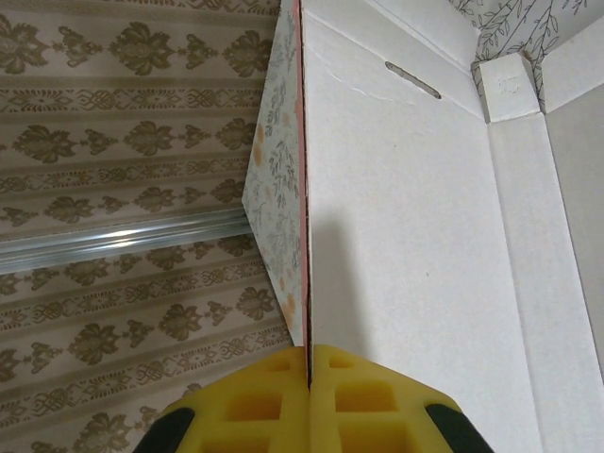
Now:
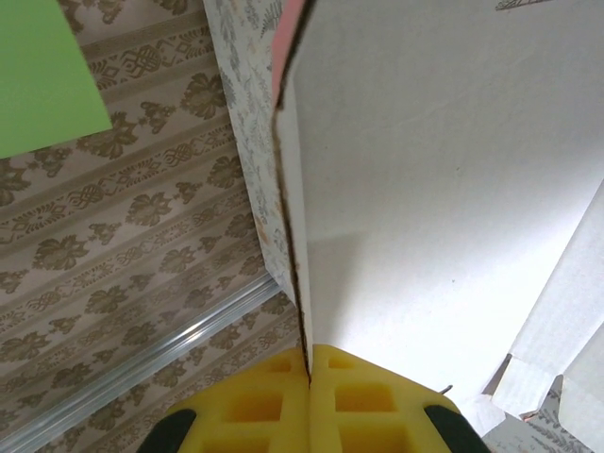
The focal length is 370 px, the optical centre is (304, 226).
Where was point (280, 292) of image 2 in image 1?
[246, 235]
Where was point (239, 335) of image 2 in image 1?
[183, 260]
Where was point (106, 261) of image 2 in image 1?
[64, 91]
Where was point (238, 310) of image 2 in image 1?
[191, 234]
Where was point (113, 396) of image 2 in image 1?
[9, 270]
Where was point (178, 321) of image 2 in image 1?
[122, 216]
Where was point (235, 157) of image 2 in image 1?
[267, 41]
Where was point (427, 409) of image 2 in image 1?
on the gripper
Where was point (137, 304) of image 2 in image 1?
[82, 169]
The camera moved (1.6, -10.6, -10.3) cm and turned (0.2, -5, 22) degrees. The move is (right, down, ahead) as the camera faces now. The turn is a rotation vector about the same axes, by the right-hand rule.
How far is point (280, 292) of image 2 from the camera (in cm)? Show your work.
Match in image 1: (246, 235)
Lens distortion: small
Without the rotation = (246, 235) rotated by (-0.2, 5, -22) degrees = (286, 251)
Parallax in y = 251 − 292 = -41 px
Pixels from centre = 251 − 226 = 25 px
Depth = (focal length × move down − pixels from centre × move ahead) ÷ parallax = (370 × (-10.6) − 25 × (-10.3)) ÷ (-41) = (-3922 − (-257.5)) ÷ (-41) = -3664.5 ÷ (-41) = 89.4 cm
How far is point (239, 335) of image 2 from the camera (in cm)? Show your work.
Match in image 1: (183, 260)
Lens distortion: small
Without the rotation = (183, 260) rotated by (-0.2, 5, -22) degrees = (238, 296)
Parallax in y = 296 − 335 = -39 px
Pixels from centre = 296 − 226 = 70 px
Depth = (focal length × move down − pixels from centre × move ahead) ÷ parallax = (370 × (-10.6) − 70 × (-10.3)) ÷ (-39) = (-3922 − (-721)) ÷ (-39) = -3201 ÷ (-39) = 82.1 cm
